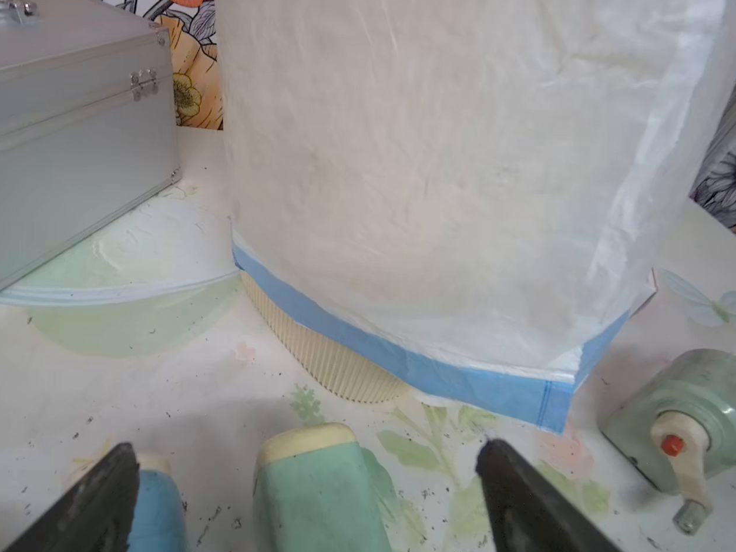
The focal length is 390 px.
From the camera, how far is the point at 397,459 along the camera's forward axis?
0.30 metres

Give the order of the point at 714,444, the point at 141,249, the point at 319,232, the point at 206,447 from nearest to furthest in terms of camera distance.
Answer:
the point at 319,232 < the point at 206,447 < the point at 714,444 < the point at 141,249

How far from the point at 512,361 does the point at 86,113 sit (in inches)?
14.01

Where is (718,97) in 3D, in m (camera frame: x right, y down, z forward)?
(0.131, -0.064, 0.164)

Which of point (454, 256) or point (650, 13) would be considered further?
point (454, 256)

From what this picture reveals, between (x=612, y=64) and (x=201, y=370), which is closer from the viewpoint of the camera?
(x=612, y=64)

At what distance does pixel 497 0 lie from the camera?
0.383 feet

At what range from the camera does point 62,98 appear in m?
0.27

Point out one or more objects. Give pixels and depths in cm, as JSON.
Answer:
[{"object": "blue sharpener", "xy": [160, 519], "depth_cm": 17.0}, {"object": "mint-green sharpener", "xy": [322, 513], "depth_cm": 18.8}]

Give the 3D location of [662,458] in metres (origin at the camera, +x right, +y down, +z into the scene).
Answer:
(0.203, 0.118, 0.321)

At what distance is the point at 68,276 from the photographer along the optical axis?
0.32 m

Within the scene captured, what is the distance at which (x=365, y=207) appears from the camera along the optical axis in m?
0.18

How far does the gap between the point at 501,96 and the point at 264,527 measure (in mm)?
201

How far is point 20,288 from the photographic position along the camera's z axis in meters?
0.30

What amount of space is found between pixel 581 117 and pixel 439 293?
0.282 feet

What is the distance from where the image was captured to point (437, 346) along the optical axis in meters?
0.20

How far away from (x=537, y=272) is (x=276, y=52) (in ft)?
0.47

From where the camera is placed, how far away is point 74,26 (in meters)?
0.29
